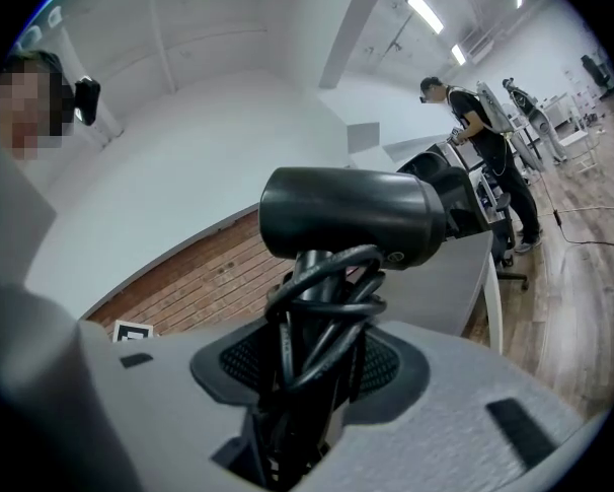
(1) What distance is there between the spot at x=431, y=180 and the hair dryer near x=352, y=221? A rough figure will do. Reply in plain English.
Solution: The spot at x=431, y=180 and the hair dryer near x=352, y=221 are 91 cm apart.
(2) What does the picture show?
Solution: A black hair dryer with its cord wrapped around it is close to the camera, in a white-walled room where people are standing and working.
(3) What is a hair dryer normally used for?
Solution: Drying hair
(4) Is the hair dryer near x=352, y=221 less than 12 cm out from the lens?
Solution: Yes
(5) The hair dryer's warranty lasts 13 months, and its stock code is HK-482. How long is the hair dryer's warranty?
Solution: 13 months
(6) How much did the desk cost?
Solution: The photo can't show what the desk cost.
(7) Quick check: how far is the spot at x=359, y=140 from the spot at x=383, y=186? A rough figure will do. Reply in plain English.
Solution: A string stretched from the spot at x=359, y=140 to the spot at x=383, y=186 would measure 123 cm.
(8) Work out how far the spot at x=431, y=180 is from the camera's viewpoint. A rough figure will do. Reply in plain English.
Solution: In camera coordinates, the spot at x=431, y=180 has a depth of 65 cm.
